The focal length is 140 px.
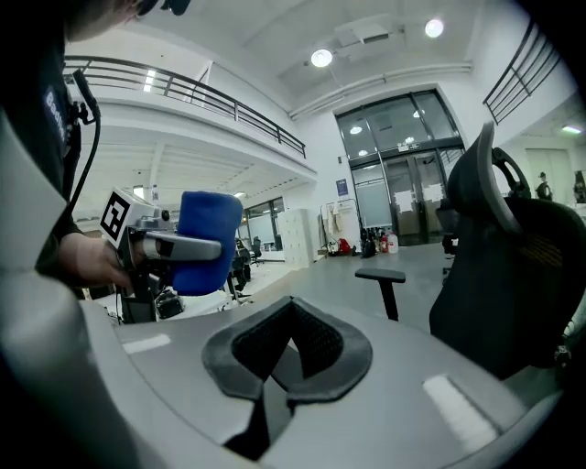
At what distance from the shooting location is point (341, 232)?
12.028 ft

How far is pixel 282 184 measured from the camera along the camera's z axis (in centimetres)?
466.3

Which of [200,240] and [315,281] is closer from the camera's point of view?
[200,240]

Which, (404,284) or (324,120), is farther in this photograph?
(324,120)

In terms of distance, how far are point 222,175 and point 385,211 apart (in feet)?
14.054

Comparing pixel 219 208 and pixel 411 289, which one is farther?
pixel 411 289

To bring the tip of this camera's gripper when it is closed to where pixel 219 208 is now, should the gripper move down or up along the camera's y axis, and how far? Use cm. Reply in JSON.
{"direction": "up", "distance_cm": 8.4}

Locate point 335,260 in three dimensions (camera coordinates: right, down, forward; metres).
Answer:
(1.109, 0.798, 3.486)

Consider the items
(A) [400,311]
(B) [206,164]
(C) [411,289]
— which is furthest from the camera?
(B) [206,164]

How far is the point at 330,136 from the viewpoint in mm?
3613

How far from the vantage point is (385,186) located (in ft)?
10.529

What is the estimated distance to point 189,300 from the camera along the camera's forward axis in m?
1.491

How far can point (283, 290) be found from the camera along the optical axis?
2399 millimetres

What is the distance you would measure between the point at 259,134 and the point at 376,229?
3.628 metres

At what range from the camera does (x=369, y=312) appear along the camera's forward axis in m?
1.273

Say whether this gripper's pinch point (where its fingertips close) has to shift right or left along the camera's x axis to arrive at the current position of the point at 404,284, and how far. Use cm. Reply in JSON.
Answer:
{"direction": "right", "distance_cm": 156.9}

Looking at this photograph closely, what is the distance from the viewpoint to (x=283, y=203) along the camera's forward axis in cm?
488.8

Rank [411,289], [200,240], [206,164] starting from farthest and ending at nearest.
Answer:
[206,164] > [411,289] > [200,240]

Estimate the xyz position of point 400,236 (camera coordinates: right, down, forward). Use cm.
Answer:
(287.6, 18.1, 316.8)

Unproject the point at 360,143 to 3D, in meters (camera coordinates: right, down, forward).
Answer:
(1.933, -2.496, 3.382)

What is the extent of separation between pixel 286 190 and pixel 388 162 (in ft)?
10.775

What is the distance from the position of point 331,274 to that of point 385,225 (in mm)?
2122

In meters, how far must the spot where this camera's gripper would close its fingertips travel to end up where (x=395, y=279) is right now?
0.608

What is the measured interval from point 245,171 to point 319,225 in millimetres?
2439

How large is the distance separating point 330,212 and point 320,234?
72.8 cm

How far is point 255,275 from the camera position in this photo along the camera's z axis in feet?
13.157

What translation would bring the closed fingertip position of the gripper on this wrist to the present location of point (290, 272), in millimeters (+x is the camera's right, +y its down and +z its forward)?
(-55, 1054, 3414)
